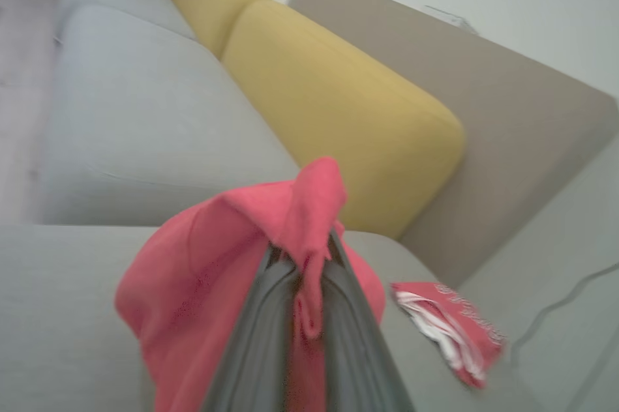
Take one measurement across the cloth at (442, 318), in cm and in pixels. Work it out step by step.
Real size ≈ 19.7 cm
Opposite edges: (406, 282), (490, 366)
Size in pixels = √((490 - 406)² + (366 - 282)²) = 119 px
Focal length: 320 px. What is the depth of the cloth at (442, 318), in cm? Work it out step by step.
Distance = focal length · real size / size in pixels = 320 · 19.7 / 119 = 53.0 cm
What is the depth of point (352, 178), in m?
0.83
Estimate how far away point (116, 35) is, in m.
0.99
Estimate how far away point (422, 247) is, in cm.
99.7
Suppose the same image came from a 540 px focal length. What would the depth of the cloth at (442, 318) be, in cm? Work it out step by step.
Distance = focal length · real size / size in pixels = 540 · 19.7 / 119 = 89.4 cm
